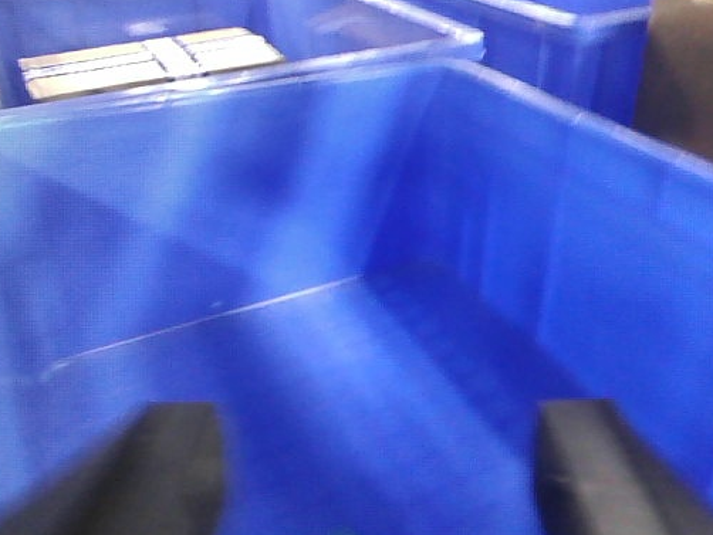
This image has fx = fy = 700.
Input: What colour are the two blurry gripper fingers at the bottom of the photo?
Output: Dark grey or black
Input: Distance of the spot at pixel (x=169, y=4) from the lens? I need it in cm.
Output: 82.3
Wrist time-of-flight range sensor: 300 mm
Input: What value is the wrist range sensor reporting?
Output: 300 mm
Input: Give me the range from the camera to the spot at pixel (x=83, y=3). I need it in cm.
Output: 78.6
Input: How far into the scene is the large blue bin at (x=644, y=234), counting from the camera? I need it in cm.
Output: 35.2
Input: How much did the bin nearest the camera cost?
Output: Can't tell from the photo
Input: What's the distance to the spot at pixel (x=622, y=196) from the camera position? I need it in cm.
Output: 36.0
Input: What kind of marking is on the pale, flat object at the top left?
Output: Stripes or lines
